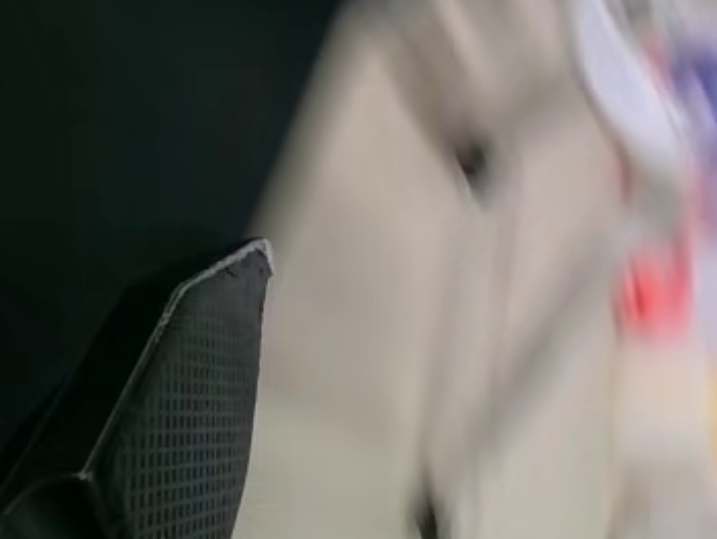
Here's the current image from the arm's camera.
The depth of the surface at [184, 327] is 3 in.
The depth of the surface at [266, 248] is 4 in.
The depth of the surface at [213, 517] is 3 in.
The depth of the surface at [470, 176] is 11 in.
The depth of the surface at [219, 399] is 3 in.
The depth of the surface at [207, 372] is 3 in.
